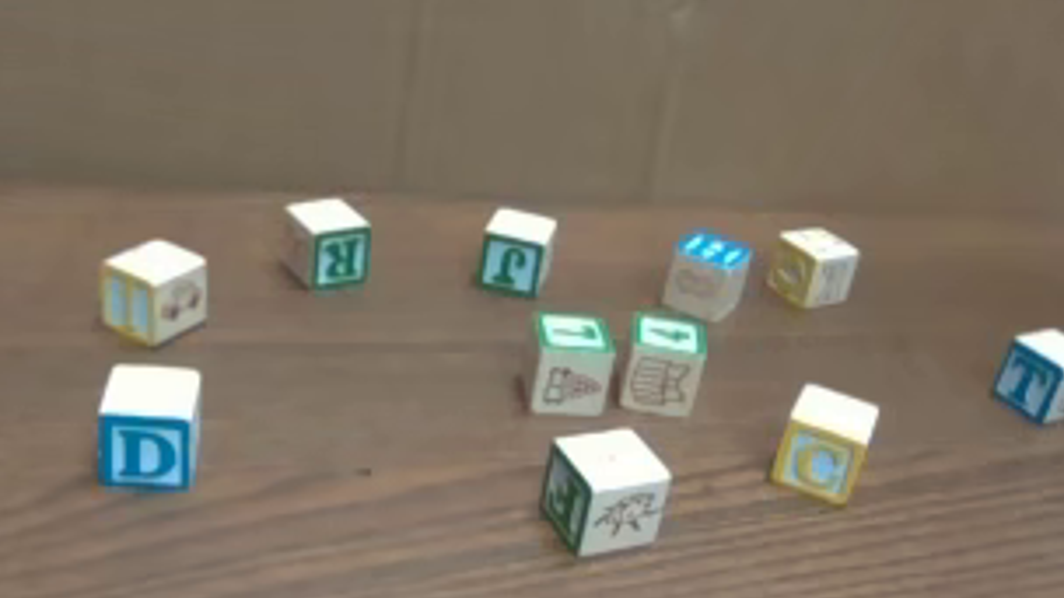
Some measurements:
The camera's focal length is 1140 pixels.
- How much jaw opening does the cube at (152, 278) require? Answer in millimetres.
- 40 mm
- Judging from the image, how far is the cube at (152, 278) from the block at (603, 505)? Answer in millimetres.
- 201 mm
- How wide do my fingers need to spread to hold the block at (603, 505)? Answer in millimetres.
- 42 mm
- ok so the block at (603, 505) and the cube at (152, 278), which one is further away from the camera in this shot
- the cube
